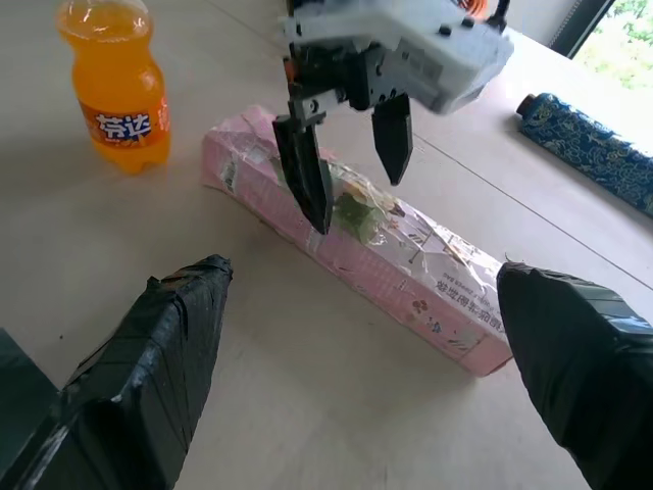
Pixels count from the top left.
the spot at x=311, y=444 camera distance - 23.0 cm.
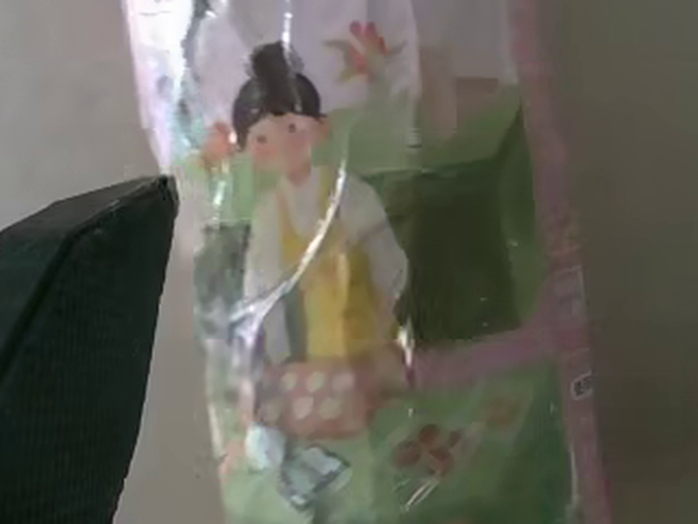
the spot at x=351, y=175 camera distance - 11.6 cm.
